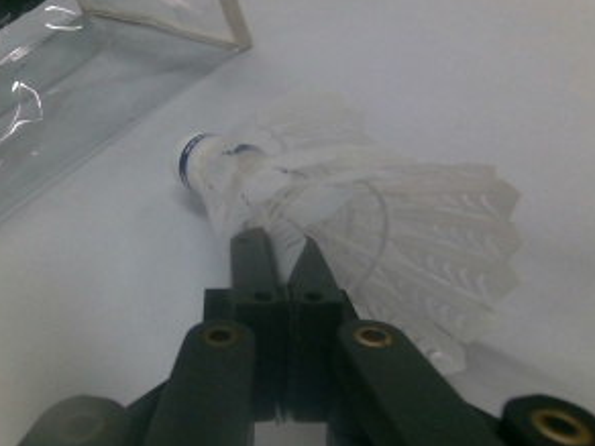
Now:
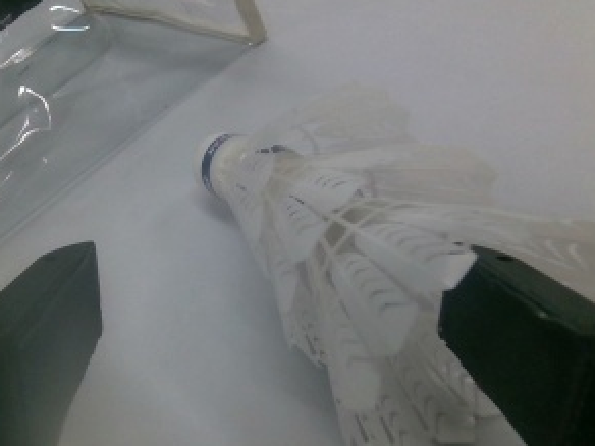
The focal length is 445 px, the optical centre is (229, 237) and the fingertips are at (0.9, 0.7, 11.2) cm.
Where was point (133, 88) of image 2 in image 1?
[124, 87]
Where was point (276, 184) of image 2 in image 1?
[236, 182]
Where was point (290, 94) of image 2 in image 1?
[270, 97]
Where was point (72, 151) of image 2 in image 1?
[61, 144]
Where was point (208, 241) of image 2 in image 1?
[183, 232]
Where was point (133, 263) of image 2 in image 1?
[111, 251]
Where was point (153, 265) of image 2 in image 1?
[130, 253]
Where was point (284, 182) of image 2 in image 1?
[241, 180]
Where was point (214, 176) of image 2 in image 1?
[191, 173]
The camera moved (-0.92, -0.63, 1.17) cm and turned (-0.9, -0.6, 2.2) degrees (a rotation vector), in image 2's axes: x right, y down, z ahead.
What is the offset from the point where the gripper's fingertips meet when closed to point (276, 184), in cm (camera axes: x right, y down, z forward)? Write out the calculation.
Match in image 1: (236, 182)
Lens distortion: small
With the camera's turn undone = (236, 182) rotated by (0.9, 0.6, -2.2) degrees = (238, 175)
Parallax in x = 238 - 276 = -38 px
Pixels from centre = 238 - 229 = 9 px
Depth = (focal length * move right - pixels from centre * move ahead) / parallax = (445 * (-0.92) - 9 * 1.17) / (-38) = (-409.4 - 10.53) / (-38) = -419.93 / (-38) = 11.1 cm
Right of the camera = (x - centre x) * depth / focal length = (276 - 229) * 11.1 / 445 = 1.2 cm
Down from the camera = (y - centre y) * depth / focal length = (184 - 237) * 11.1 / 445 = -1.3 cm
Offset = (right, down, depth) - fingertips = (1.2, -1.3, 11.1) - (0.9, 0.7, 11.2) = (0.3, -2.0, -0.1) cm
Would the fingertips close on that exact spot? no
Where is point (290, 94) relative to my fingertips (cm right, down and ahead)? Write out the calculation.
Match in image 1: (270, 97)
Lens distortion: small
With the camera's turn undone = (270, 97) rotated by (0.9, 0.6, -2.2) degrees = (269, 88)
Parallax in x = 269 - 290 = -21 px
Pixels from centre = 269 - 229 = 40 px
Depth = (focal length * move right - pixels from centre * move ahead) / parallax = (445 * (-0.92) - 40 * 1.17) / (-21) = (-409.4 - 46.8) / (-21) = -456.2 / (-21) = 21.7 cm
Right of the camera = (x - centre x) * depth / focal length = (290 - 229) * 21.7 / 445 = 3.0 cm
Down from the camera = (y - centre y) * depth / focal length = (94 - 237) * 21.7 / 445 = -7.0 cm
Offset = (right, down, depth) - fingertips = (3.0, -7.0, 21.7) - (0.9, 0.7, 11.2) = (2.1, -7.7, 10.5) cm
Would the fingertips close on that exact spot? no
